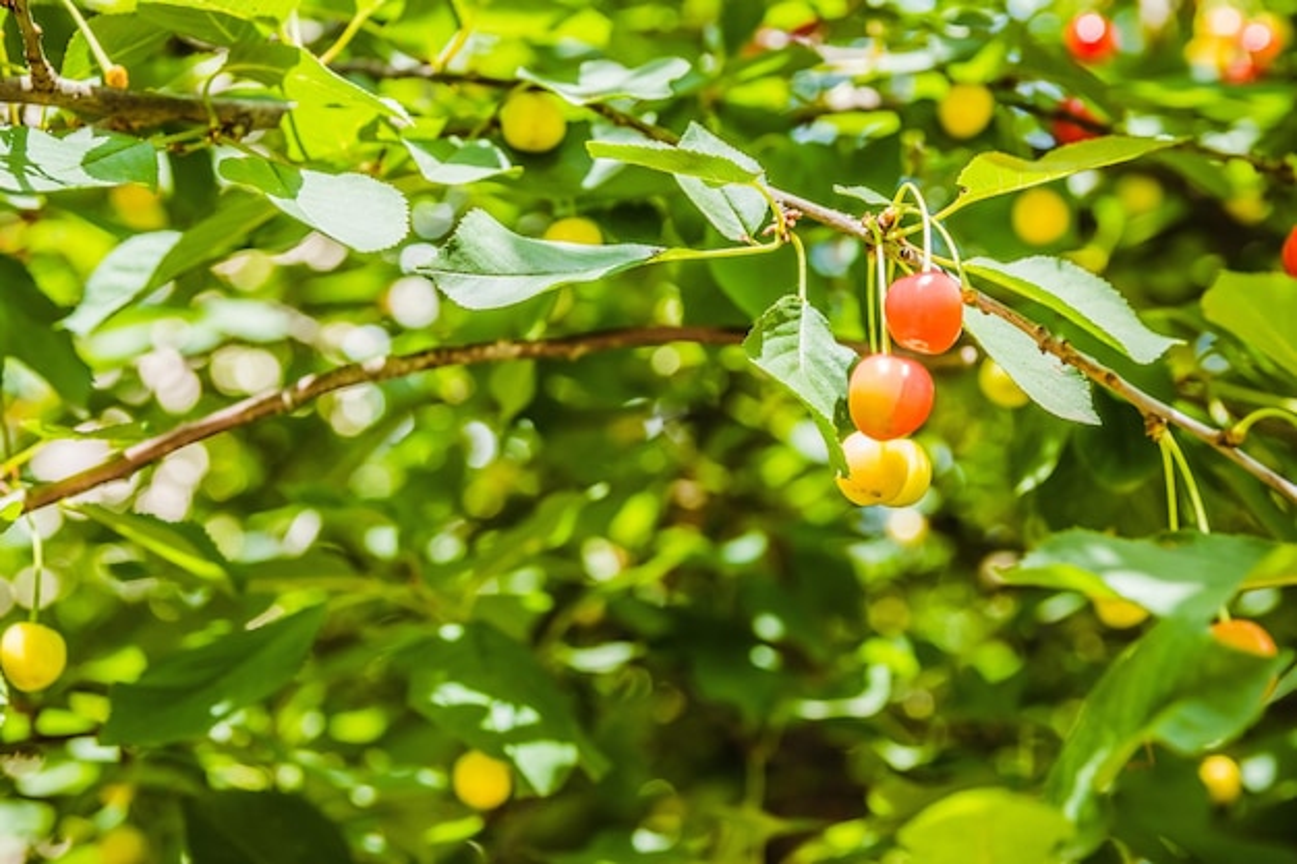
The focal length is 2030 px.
Q: Planning a pinch grasp on the red cherry located at (x=889, y=396): how wide is it?
A. 0.02 m
B. 0.04 m
A: A
Q: What's the overall length of the cluster of cherry located at (x=900, y=392)?
A. 0.04 m
B. 0.05 m
A: B
Q: In terms of depth, which comes first from the camera: the tree branch located at (x=353, y=378) or the cherry stem located at (x=883, y=301)?
A. the cherry stem
B. the tree branch
A: A
